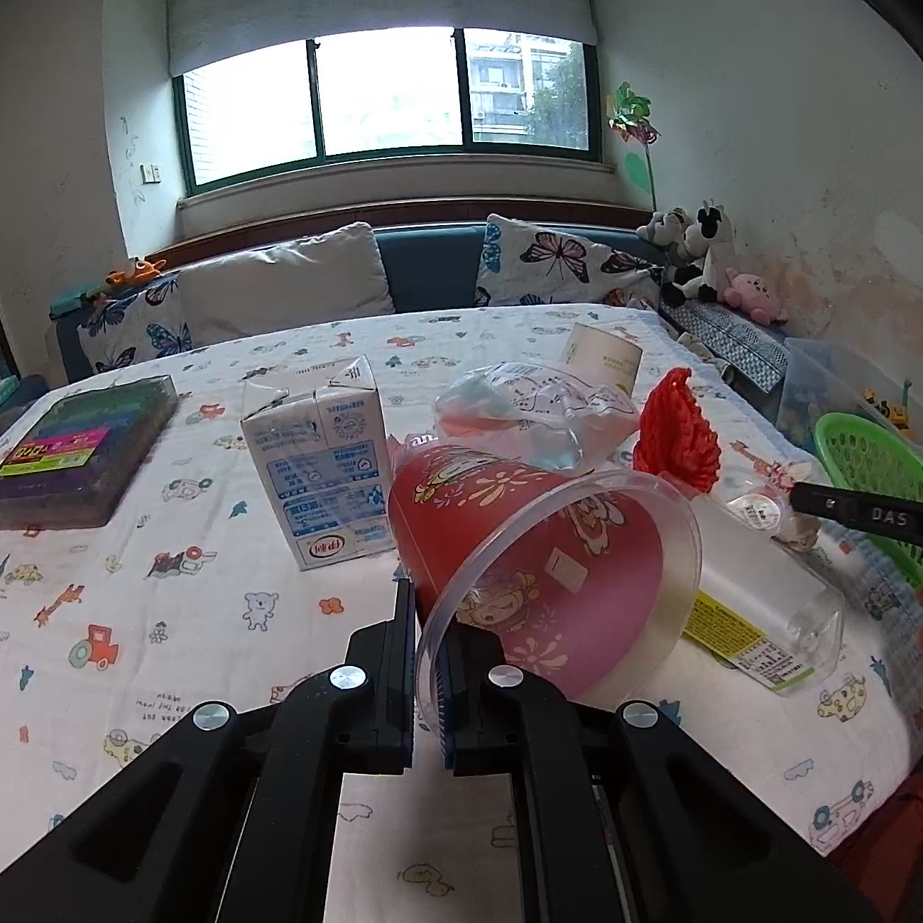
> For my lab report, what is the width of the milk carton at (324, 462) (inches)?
Around 2.4 inches across.
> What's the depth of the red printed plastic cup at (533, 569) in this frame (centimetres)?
14.0 centimetres from the camera.
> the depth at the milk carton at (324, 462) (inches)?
It's 8.0 inches away.
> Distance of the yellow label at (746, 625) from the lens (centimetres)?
Maybe 14.4 centimetres.
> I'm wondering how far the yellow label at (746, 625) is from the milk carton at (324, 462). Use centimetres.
Somewhere around 21.0 centimetres.
